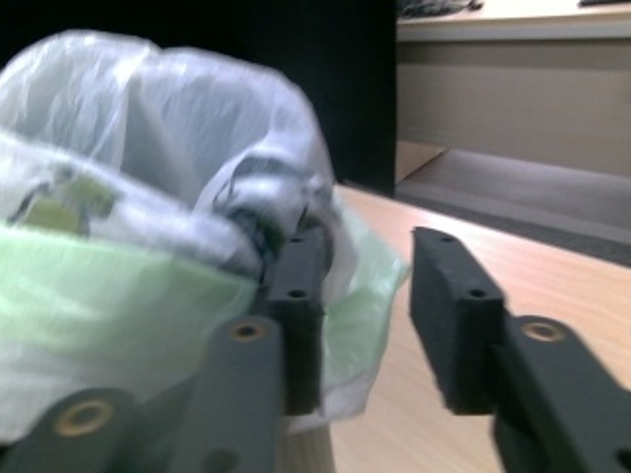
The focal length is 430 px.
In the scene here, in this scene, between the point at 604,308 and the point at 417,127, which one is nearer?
the point at 604,308

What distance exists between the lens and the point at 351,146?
1.701m

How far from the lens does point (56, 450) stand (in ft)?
0.178

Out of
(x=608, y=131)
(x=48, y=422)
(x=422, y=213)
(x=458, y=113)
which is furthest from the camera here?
(x=458, y=113)

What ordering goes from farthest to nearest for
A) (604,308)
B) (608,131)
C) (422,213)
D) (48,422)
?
(608,131)
(422,213)
(604,308)
(48,422)

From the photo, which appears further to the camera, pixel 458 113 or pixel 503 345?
pixel 458 113

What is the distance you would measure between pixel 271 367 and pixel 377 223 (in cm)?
54.8

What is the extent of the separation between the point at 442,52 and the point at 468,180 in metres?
0.665

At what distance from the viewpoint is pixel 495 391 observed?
0.074 m

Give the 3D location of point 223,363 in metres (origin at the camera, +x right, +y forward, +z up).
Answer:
(-0.013, 0.064, -0.019)

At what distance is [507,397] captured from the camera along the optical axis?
0.069 meters

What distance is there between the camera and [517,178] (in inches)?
77.39

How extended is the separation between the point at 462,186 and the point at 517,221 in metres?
0.370

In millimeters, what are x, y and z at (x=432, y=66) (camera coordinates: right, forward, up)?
(457, 1646, 664)

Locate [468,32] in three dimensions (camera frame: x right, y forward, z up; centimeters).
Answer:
(54.0, 148.6, 72.2)

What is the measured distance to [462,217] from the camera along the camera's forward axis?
5.848 feet

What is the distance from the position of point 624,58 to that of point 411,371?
1322mm

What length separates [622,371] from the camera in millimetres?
343

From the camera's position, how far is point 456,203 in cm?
187.6

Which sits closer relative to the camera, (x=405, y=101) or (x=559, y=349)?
(x=559, y=349)

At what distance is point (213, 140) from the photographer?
176 millimetres

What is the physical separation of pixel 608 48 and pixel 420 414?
1365 millimetres

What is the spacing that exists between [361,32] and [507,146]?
2.263 feet
